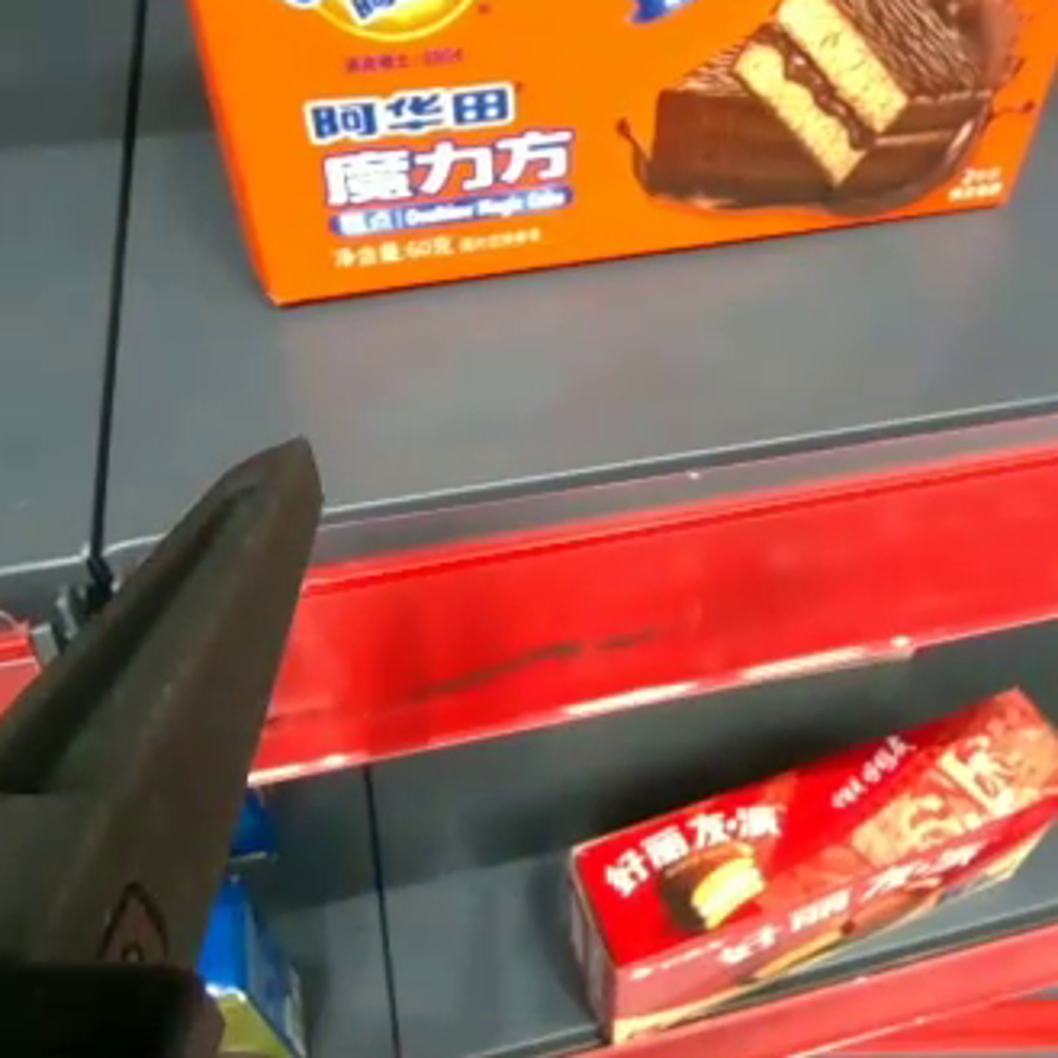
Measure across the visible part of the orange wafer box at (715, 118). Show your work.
Real size ≈ 17.7 cm
Edge pixels: (217, 118), (1037, 118)
Size in pixels = 1037 − 217 = 820 px
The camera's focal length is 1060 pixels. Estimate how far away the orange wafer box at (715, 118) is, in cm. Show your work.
Distance from the camera = focal length × real size ÷ size in pixels = 1060 × 17.7 ÷ 820 = 22.9 cm
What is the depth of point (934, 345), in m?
0.231
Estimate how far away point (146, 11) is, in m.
0.300
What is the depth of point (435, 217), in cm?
22.0
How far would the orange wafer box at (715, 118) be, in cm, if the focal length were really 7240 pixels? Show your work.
Distance from the camera = focal length × real size ÷ size in pixels = 7240 × 17.7 ÷ 820 = 156.3 cm
